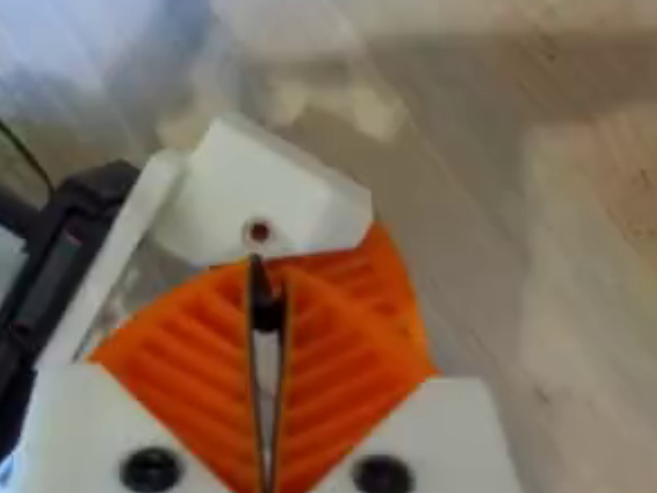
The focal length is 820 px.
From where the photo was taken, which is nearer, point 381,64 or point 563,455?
point 381,64

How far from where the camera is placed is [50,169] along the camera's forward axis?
41.7 centimetres

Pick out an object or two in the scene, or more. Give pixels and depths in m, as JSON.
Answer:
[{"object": "holder", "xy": [250, 210], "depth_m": 0.228}]

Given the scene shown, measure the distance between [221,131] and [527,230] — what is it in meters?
0.219

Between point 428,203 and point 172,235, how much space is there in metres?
0.198

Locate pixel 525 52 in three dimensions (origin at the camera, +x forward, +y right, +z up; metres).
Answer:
(0.387, 0.089, 0.089)

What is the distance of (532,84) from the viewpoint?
389 millimetres

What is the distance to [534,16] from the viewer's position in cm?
38.3

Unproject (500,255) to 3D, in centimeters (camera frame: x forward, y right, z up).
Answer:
(40.7, 8.2, -0.4)

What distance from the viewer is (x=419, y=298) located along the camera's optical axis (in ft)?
1.362

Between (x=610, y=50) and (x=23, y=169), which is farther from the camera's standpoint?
(x=23, y=169)

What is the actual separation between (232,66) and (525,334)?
19.4cm

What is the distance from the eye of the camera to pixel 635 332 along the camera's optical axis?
1.345 feet

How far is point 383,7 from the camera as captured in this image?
38.8 cm

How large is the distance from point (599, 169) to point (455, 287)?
0.281 ft

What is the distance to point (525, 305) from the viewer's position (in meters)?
0.412

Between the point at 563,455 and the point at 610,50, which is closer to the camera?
the point at 610,50

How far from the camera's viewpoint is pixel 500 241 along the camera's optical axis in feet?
1.332
